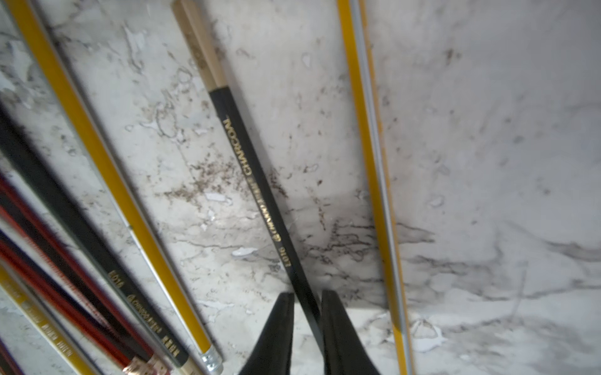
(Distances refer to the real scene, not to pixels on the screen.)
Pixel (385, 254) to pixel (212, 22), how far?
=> 0.10 m
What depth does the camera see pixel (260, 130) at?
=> 0.08 m
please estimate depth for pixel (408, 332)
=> 0.10 m
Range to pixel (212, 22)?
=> 0.07 m
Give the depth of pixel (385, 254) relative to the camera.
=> 0.08 m
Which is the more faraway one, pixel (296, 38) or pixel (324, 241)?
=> pixel (324, 241)
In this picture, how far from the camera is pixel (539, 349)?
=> 0.09 m
